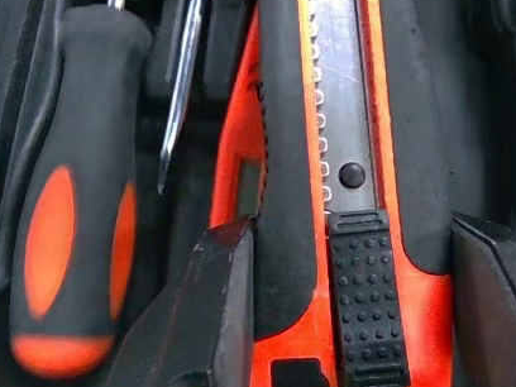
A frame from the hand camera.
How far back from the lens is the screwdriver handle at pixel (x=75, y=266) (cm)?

approx. 10.6 centimetres

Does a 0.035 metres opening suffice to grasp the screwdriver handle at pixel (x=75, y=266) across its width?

yep

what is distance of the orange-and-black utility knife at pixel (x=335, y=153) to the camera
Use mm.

approx. 100 millimetres

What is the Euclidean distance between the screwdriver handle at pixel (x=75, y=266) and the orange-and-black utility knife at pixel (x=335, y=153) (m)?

approx. 0.060 metres

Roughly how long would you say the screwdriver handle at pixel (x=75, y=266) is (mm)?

approx. 86 millimetres

